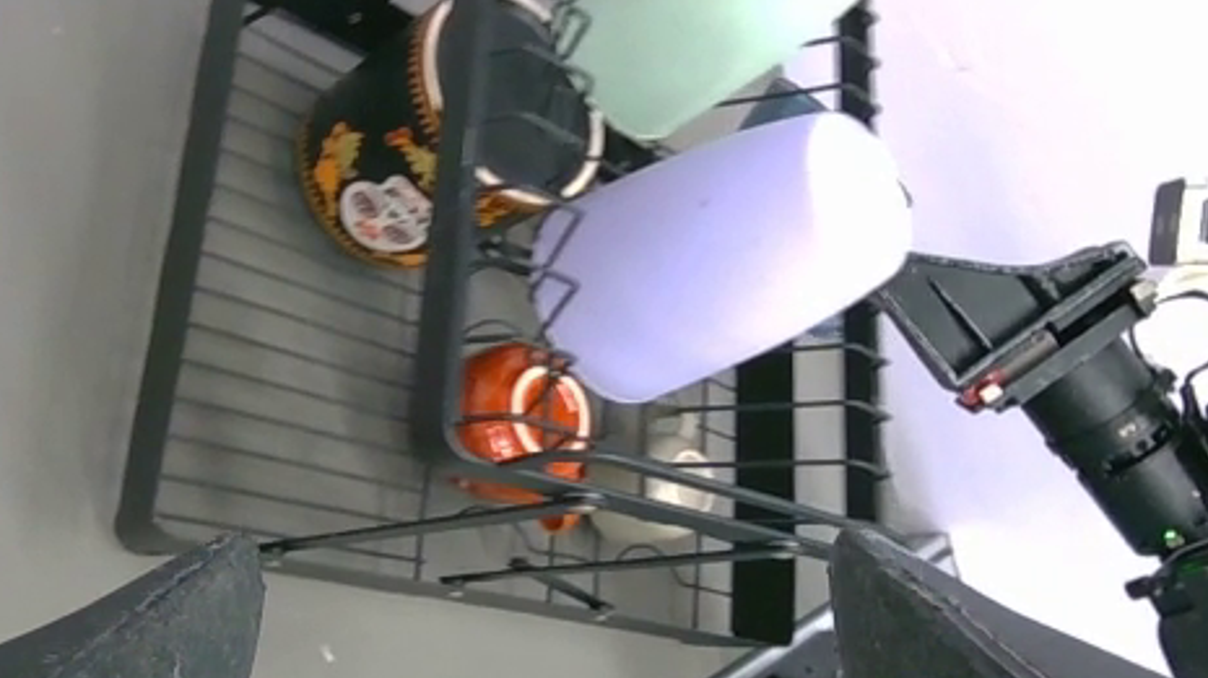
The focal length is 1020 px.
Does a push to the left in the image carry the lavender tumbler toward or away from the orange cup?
toward
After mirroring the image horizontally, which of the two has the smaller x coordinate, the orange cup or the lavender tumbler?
the lavender tumbler
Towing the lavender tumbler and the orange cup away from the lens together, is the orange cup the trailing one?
no
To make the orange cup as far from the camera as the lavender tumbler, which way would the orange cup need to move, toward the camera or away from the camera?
toward the camera
